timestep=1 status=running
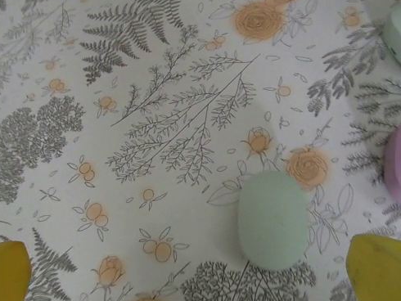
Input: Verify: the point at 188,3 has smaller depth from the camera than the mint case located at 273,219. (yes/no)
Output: no
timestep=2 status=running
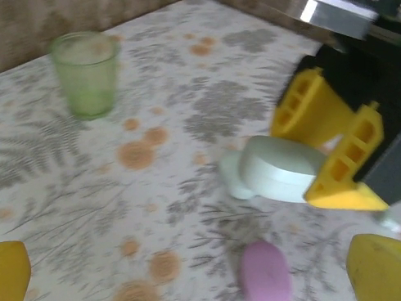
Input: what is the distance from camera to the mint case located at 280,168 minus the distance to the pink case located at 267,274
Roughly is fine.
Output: -10 centimetres
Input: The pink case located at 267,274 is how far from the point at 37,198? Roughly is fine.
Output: 24 centimetres
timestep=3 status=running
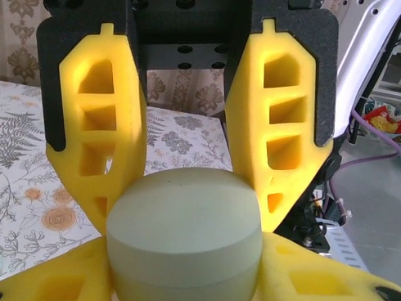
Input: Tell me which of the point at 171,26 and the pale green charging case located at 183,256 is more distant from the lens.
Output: the point at 171,26
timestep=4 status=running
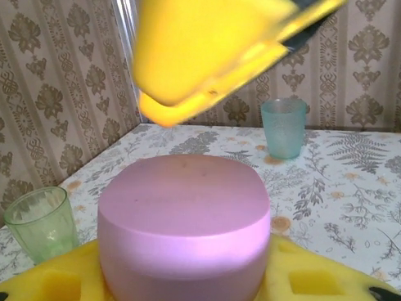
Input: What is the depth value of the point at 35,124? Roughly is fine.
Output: 60 centimetres
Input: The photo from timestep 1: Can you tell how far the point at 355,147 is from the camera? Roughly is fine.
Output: 23 centimetres
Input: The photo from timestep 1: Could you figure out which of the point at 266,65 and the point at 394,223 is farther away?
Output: the point at 266,65
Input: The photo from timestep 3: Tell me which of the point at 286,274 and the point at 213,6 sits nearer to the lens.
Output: the point at 286,274
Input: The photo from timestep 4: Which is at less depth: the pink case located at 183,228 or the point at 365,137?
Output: the pink case located at 183,228
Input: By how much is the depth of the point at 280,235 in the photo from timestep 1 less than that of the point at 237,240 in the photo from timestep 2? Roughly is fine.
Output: 13 centimetres
